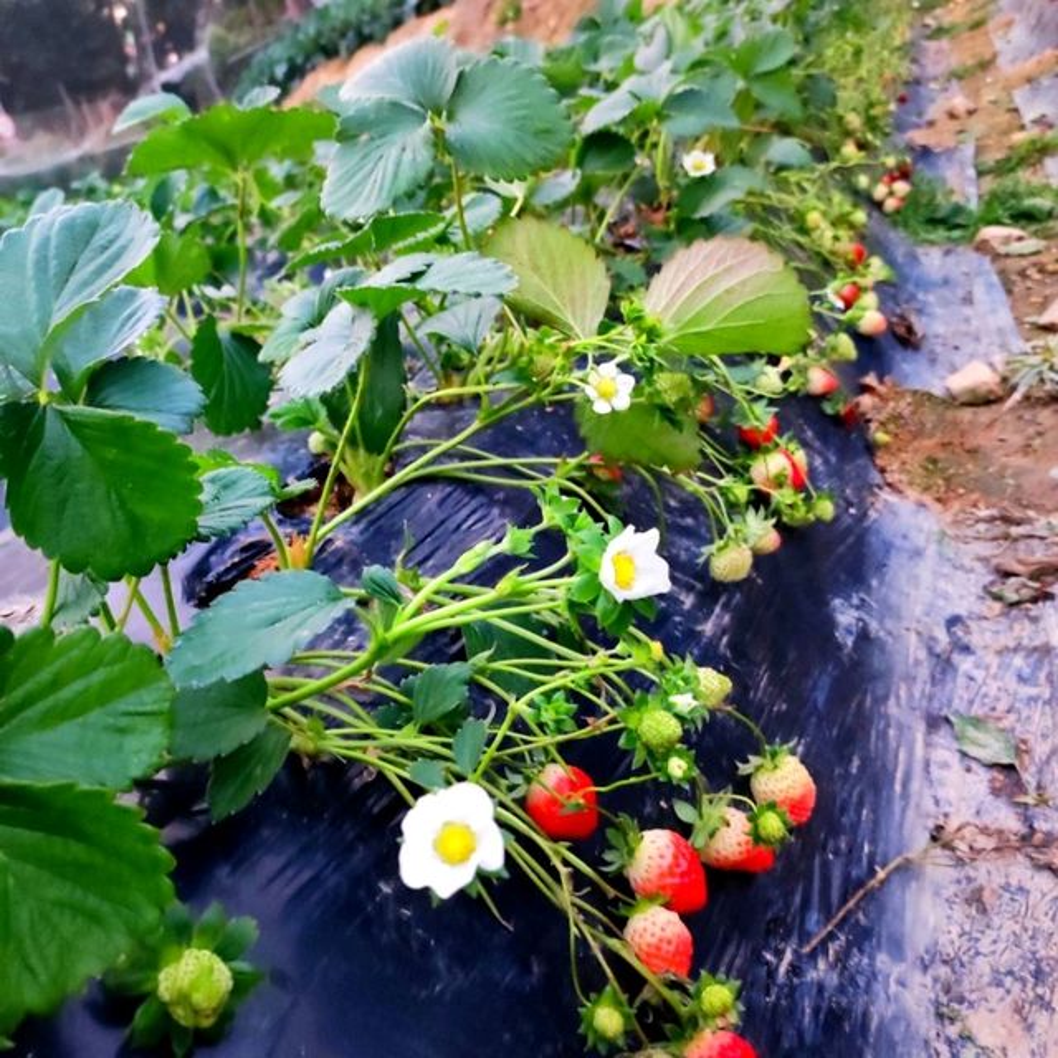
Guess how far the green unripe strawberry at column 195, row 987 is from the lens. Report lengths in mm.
410 mm
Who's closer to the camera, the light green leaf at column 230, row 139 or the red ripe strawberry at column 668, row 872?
the red ripe strawberry
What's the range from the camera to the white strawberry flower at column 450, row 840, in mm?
404 mm
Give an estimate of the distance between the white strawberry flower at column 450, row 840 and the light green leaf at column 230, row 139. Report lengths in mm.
418 mm
